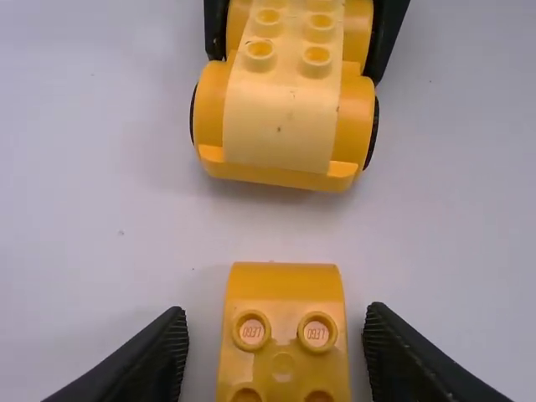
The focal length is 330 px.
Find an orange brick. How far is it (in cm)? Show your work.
Location: (285, 293)
Edge pixels: (222, 332), (347, 332)
Size in the image = 347 - 222 = 125 px
Real size ≈ 3.1 cm
Depth = focal length · real size / size in the image = 330 · 3.1 / 125 = 8.2 cm
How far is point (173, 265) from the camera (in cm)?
11.2
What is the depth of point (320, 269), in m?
0.092
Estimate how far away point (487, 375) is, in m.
0.095
